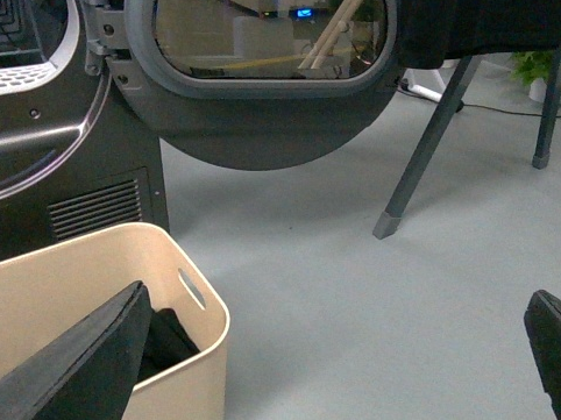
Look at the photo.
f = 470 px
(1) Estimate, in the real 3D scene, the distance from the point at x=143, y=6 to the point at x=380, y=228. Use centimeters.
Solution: 70.1cm.
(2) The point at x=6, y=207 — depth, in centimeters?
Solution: 74.4cm.
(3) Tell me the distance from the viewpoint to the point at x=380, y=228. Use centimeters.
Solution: 109.7cm.
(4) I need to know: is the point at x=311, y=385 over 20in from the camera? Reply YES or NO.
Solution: YES.
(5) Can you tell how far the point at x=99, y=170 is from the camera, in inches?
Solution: 31.3in.
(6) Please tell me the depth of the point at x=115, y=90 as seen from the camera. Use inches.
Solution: 29.6in.
